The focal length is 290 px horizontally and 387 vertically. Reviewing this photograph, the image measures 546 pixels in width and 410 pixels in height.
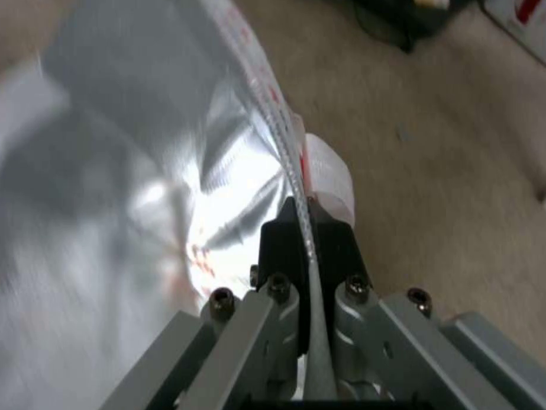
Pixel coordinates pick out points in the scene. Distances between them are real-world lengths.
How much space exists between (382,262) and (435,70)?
20.80 inches

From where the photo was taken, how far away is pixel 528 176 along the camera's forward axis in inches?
23.56

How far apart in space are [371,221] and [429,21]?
1.724 ft

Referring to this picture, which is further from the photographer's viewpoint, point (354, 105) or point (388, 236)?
point (354, 105)

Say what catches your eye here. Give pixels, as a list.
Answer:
- bag (139,167)

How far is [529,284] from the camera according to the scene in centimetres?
46.9

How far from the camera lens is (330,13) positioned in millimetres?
866

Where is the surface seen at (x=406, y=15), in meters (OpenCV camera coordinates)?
(0.361, -0.384, 0.763)

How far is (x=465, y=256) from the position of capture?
1.595 ft

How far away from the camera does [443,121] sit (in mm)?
667

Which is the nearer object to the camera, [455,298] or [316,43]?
[455,298]

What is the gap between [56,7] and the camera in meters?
0.77

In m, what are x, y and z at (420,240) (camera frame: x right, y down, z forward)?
(0.257, 0.046, 0.495)

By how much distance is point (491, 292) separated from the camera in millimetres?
457

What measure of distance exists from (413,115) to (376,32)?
10.89 inches

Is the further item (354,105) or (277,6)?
(277,6)

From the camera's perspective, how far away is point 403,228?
1.658ft

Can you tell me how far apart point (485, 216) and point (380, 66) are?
389mm
